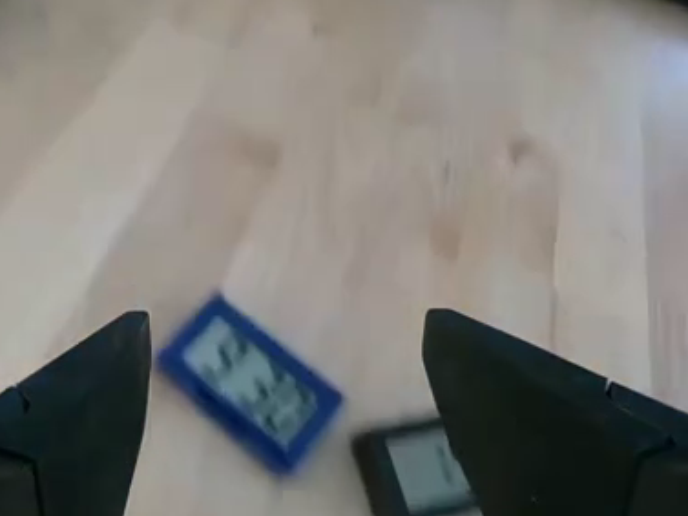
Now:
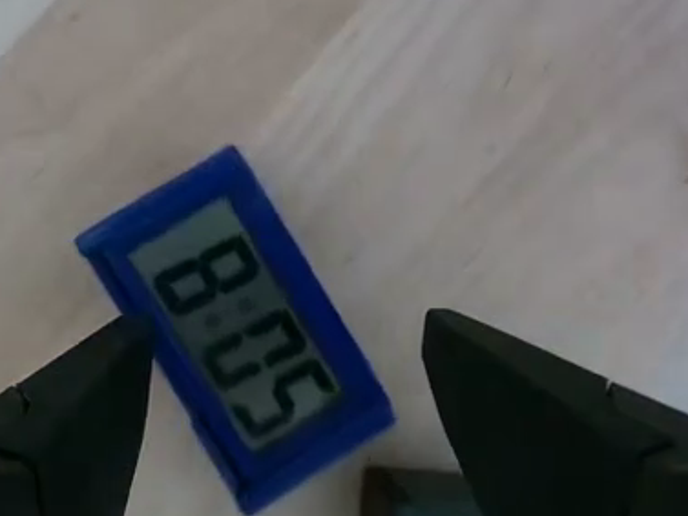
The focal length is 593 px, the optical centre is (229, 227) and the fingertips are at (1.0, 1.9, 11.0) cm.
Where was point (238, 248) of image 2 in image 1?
[234, 339]
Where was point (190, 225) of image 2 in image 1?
[207, 332]
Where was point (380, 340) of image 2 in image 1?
[333, 363]
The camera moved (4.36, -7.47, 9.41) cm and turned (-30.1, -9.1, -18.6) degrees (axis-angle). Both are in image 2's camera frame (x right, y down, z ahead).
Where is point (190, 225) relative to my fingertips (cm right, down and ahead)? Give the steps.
Same point in image 1: (207, 332)
Lens distortion: small
Without the rotation = (207, 332) rotated by (30.1, 9.1, 18.6) degrees = (322, 18)
Parallax in y = 18 - 225 = -207 px
Pixels from centre = 18 - 227 = -209 px
Depth = (focal length * move down - pixels from centre * move ahead) / parallax = (593 * (-7.47) - (-209) * 9.41) / (-207) = (-4429.71 - (-1966.69)) / (-207) = -2463.02 / (-207) = 11.9 cm
Right of the camera = (x - centre x) * depth / focal length = (190 - 229) * 11.9 / 593 = -0.8 cm
Down from the camera = (y - centre y) * depth / focal length = (225 - 227) * 11.9 / 593 = 0.0 cm
From the fingertips = (right, down, depth) - fingertips = (-0.8, 0.0, 11.9) - (1.0, 1.9, 11.0) = (-1.8, -1.9, 0.9) cm
Between the fingers? no
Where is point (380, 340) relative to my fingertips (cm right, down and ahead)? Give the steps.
Same point in image 1: (333, 363)
Lens distortion: small
Without the rotation = (333, 363) rotated by (30.1, 9.1, 18.6) degrees = (436, 92)
Parallax in y = 92 - 340 = -248 px
Pixels from centre = 92 - 227 = -135 px
Depth = (focal length * move down - pixels from centre * move ahead) / parallax = (593 * (-7.47) - (-135) * 9.41) / (-248) = (-4429.71 - (-1270.35)) / (-248) = -3159.36 / (-248) = 12.7 cm
Right of the camera = (x - centre x) * depth / focal length = (380 - 229) * 12.7 / 593 = 3.2 cm
Down from the camera = (y - centre y) * depth / focal length = (340 - 227) * 12.7 / 593 = 2.4 cm
From the fingertips = (right, down, depth) - fingertips = (3.2, 2.4, 12.7) - (1.0, 1.9, 11.0) = (2.2, 0.5, 1.7) cm
Between the fingers? maybe
